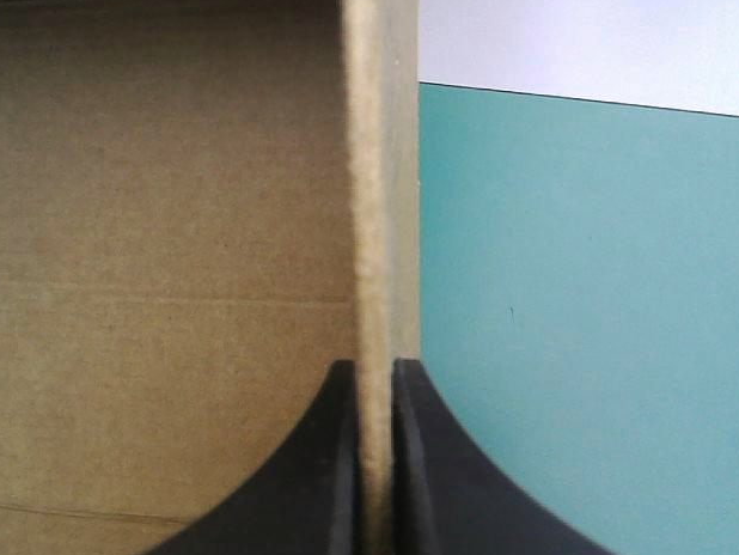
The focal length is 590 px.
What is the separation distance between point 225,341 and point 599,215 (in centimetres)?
39.1

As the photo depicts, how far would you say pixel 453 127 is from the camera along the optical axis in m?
0.549

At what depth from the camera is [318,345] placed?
0.176m

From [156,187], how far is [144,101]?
24 millimetres

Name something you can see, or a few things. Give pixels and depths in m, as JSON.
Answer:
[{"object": "cover", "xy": [228, 203], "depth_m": 0.165}]

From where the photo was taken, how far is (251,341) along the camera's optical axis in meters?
0.173

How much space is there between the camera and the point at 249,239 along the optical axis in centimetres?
16.8

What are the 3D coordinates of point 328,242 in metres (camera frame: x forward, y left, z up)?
(0.170, 0.012, 0.010)

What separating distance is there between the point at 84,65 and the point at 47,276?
0.199 feet

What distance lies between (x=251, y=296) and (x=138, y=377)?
1.63 inches

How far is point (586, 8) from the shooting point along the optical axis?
21.78 inches

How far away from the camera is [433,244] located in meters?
0.503

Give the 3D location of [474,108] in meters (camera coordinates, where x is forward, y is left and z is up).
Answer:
(0.553, -0.099, 0.160)

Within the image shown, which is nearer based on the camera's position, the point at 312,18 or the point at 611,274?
the point at 312,18

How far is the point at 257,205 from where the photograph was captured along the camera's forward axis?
166 millimetres

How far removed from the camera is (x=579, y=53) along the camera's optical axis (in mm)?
540
